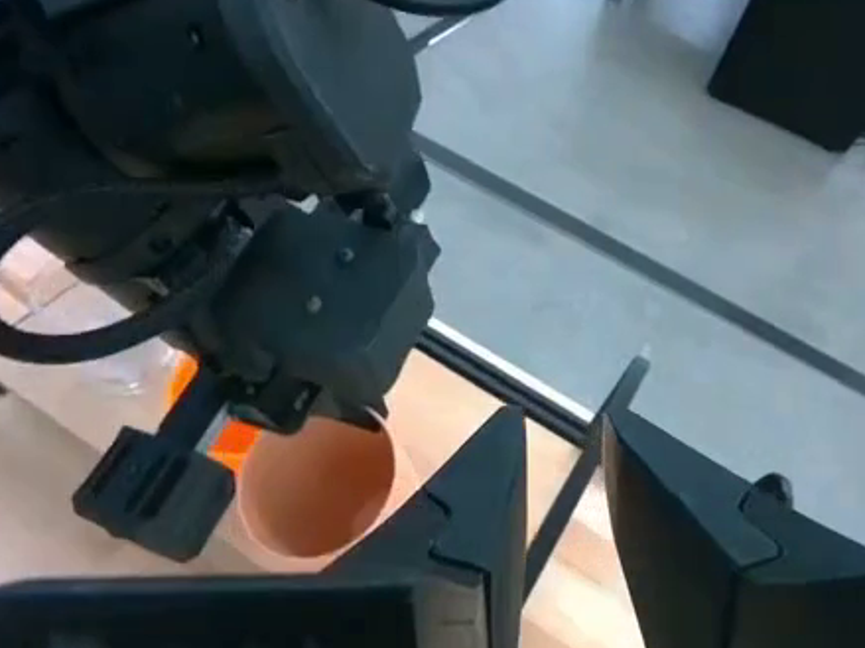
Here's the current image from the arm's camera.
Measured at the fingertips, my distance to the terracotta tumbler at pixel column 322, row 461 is 24.7 cm.
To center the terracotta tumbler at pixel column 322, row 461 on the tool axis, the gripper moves 11.1 cm to the left and 12.4 cm down.
